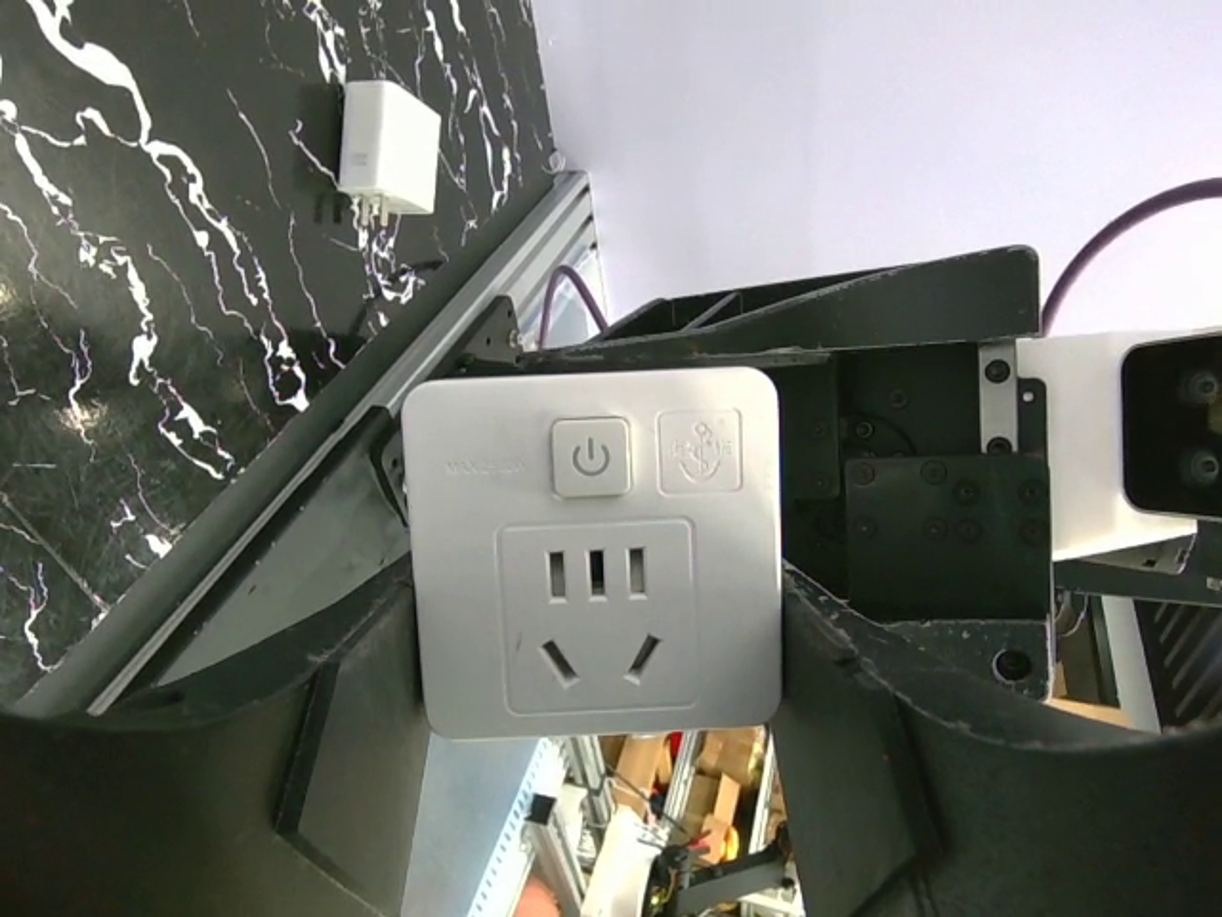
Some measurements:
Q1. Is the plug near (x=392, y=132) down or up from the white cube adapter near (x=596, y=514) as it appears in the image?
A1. Up

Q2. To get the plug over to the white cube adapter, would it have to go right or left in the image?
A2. Right

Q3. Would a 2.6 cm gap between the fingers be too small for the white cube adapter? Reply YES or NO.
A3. YES

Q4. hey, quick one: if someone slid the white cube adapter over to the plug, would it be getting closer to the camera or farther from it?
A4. Farther

